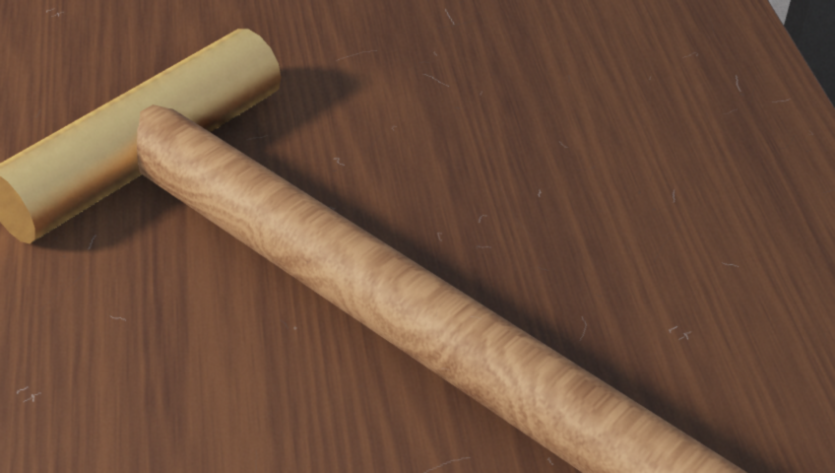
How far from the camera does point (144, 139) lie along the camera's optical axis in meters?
0.445

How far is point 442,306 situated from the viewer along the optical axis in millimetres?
389

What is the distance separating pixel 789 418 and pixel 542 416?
0.081m

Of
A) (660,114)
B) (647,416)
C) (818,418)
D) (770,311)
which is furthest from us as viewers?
(660,114)

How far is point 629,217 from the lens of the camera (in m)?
0.458

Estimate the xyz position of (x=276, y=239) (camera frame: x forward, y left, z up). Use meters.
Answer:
(0.416, 0.044, -0.001)

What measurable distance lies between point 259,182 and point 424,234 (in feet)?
0.196

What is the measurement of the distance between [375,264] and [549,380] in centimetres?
6.6

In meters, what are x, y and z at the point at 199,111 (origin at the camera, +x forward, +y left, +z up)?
(0.462, 0.075, 0.043)

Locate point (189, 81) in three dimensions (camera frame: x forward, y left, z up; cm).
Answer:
(46.2, 7.9, 5.4)

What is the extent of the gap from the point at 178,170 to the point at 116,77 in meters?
0.086

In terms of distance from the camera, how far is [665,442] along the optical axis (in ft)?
1.166

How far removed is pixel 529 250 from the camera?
44.4 centimetres

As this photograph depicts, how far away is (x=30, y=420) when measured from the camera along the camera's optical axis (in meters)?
0.385

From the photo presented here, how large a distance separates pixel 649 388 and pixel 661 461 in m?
0.052

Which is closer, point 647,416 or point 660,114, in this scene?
point 647,416

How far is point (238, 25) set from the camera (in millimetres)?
533

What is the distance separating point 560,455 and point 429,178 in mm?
132

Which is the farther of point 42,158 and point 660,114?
point 660,114

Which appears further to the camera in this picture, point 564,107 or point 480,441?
point 564,107

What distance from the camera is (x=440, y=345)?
385 millimetres

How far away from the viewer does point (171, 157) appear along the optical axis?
1.439ft

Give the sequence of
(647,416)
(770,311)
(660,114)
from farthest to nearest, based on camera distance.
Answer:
1. (660,114)
2. (770,311)
3. (647,416)
